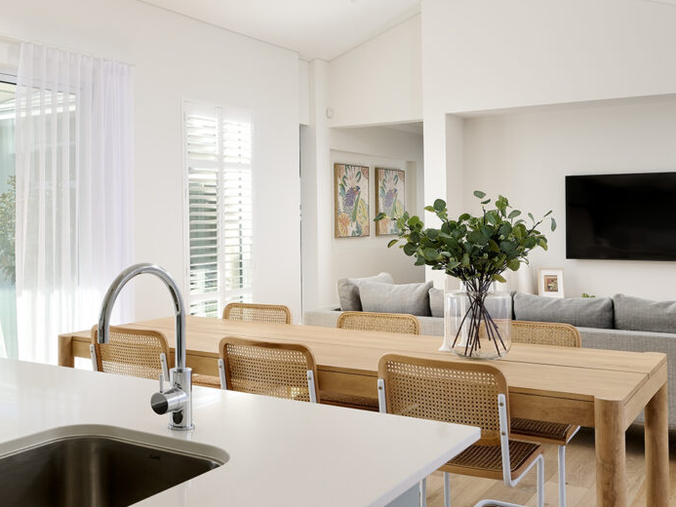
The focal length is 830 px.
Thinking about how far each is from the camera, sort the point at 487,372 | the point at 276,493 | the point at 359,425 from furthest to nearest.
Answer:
the point at 487,372
the point at 359,425
the point at 276,493

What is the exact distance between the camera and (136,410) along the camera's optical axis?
5.36 ft

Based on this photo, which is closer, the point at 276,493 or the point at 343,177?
the point at 276,493

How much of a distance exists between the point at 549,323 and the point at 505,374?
1.13 metres

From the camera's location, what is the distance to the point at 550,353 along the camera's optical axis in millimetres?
3232

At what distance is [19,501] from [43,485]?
6 cm

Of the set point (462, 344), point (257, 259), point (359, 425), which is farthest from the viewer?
point (257, 259)

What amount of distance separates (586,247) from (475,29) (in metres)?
2.15

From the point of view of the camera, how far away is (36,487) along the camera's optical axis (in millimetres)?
1435

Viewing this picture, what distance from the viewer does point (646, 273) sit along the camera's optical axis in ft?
25.3

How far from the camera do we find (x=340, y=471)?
132 cm

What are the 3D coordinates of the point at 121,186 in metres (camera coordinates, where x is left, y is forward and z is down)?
(1.44, 5.35, -0.45)

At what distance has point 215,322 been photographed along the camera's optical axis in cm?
401

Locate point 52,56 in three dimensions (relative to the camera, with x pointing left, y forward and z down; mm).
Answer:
(1740, 4788, -1212)

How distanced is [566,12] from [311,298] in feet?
10.7

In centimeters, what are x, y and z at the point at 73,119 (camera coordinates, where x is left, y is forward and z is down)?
(165, 496, -84)

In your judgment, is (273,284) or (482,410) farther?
(273,284)

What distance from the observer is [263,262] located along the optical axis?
7188 millimetres

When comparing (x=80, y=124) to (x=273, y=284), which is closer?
(x=80, y=124)

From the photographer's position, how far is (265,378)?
3.05m

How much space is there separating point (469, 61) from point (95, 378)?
596cm

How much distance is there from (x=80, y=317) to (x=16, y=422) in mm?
3671

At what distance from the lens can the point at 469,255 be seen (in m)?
2.99
